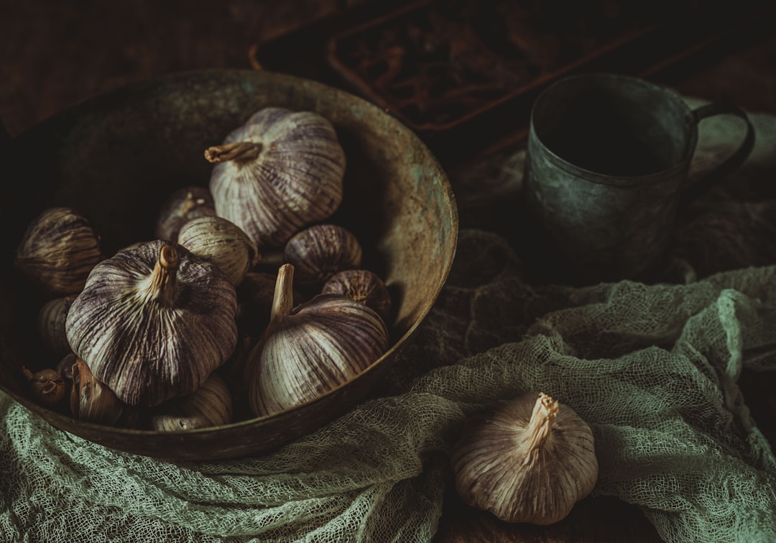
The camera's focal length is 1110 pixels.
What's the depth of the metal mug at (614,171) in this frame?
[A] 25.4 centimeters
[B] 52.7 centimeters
[B] 52.7 centimeters
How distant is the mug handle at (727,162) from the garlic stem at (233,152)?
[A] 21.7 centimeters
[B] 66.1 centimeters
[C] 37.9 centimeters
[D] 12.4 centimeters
[A] 21.7 centimeters
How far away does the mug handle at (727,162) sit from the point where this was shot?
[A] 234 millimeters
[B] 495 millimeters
[B] 495 millimeters
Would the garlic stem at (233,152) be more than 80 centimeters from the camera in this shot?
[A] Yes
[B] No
[B] No
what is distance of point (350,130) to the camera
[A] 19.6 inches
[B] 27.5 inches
[A] 19.6 inches
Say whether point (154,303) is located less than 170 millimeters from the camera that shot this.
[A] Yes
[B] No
[B] No
